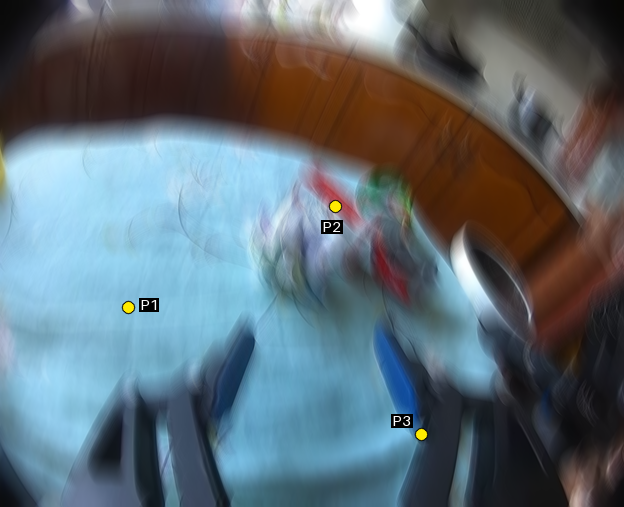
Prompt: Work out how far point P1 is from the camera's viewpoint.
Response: about 0.13 metres

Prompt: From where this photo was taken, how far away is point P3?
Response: about 0.14 metres

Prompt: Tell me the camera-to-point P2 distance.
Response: about 0.21 metres

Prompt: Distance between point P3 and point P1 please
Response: about 0.23 metres

